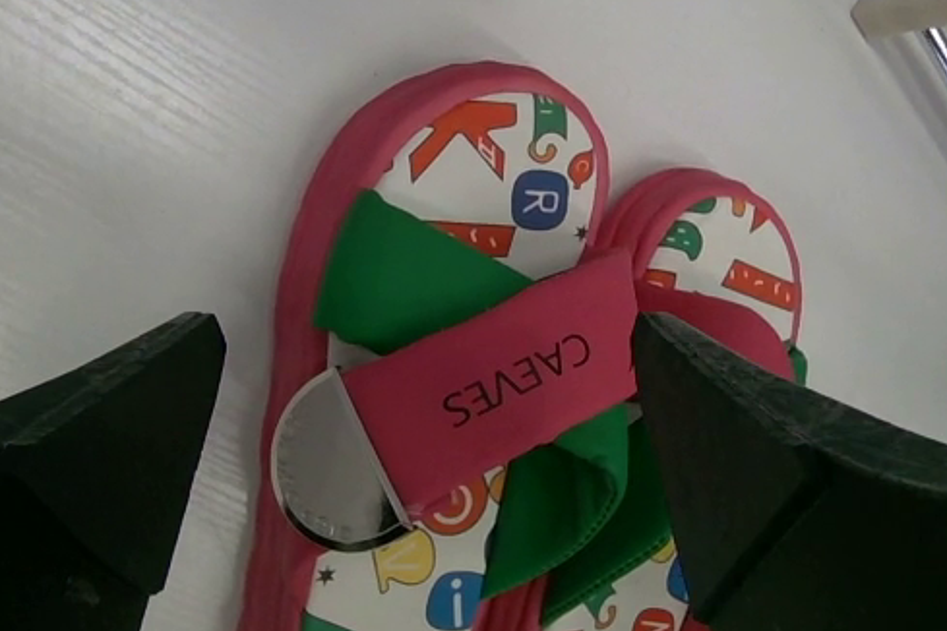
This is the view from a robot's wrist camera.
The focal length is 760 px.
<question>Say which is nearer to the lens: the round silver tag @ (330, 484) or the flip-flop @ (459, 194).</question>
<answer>The round silver tag</answer>
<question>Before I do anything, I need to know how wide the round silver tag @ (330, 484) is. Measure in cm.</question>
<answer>3.2 cm</answer>
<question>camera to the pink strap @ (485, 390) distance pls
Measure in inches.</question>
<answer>8.6 in</answer>
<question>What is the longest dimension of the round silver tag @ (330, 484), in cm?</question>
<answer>4.7 cm</answer>
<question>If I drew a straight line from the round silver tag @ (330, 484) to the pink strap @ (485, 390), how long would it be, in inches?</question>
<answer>2.0 in</answer>
